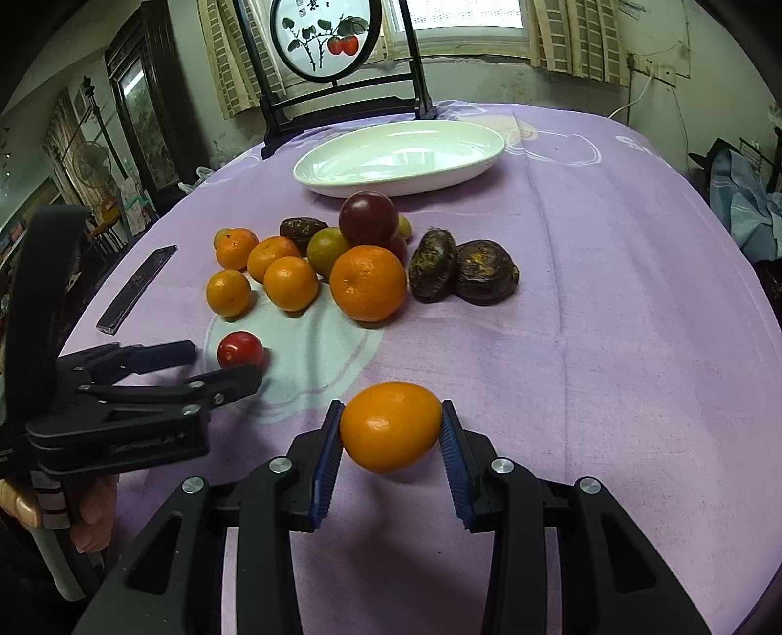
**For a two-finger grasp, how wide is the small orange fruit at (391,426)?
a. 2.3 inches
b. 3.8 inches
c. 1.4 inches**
c

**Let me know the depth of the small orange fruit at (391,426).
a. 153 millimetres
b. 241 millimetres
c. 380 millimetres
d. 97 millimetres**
d

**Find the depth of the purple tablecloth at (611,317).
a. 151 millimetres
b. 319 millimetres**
a

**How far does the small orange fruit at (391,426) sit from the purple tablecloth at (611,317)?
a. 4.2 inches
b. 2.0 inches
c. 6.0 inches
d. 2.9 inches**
c

